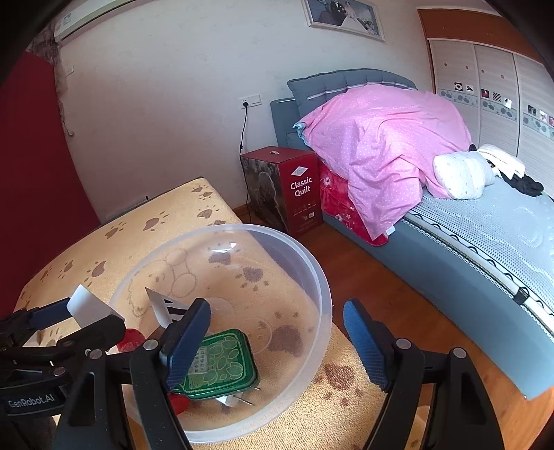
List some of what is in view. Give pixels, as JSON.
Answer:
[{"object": "bed", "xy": [485, 242]}]

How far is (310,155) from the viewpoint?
1.199 meters

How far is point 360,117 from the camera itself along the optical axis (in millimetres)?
875

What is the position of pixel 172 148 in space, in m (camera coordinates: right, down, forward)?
(-0.755, -0.684, 1.280)

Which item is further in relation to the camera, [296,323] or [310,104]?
[310,104]

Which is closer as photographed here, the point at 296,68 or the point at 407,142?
the point at 407,142

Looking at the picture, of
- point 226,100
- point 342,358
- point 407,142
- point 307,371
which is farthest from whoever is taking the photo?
point 226,100

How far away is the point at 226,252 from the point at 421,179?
0.914 meters

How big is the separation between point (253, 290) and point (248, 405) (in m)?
0.115

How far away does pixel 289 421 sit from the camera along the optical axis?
111mm

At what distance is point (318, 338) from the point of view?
129 millimetres

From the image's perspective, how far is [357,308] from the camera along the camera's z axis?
97 mm

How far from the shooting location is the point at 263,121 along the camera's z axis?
1461 mm

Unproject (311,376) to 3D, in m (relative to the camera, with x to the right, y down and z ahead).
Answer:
(0.020, 0.080, 0.110)

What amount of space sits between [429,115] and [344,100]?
0.582 meters

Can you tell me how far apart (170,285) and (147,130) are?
4.788ft

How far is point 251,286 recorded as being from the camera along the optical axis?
0.215 metres

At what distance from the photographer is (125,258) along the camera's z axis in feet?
0.961
